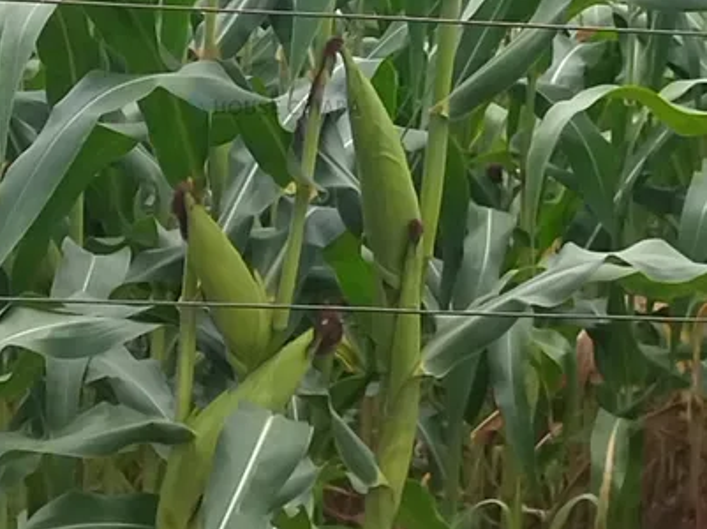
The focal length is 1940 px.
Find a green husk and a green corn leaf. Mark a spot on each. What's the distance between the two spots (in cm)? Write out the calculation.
Green husk: at (381, 177), depth: about 206.8 cm
Green corn leaf: at (69, 145), depth: about 192.2 cm
Offset across the image: about 32.0 cm
Depth offset = 206.8 - 192.2 = 14.6 cm
Total distance = sqrt(offset across the image^2 + depth offset^2) = sqrt(32.0^2 + 14.6^2) = 35.2 cm
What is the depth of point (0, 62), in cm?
187.3
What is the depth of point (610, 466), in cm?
245.3
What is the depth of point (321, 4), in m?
1.919
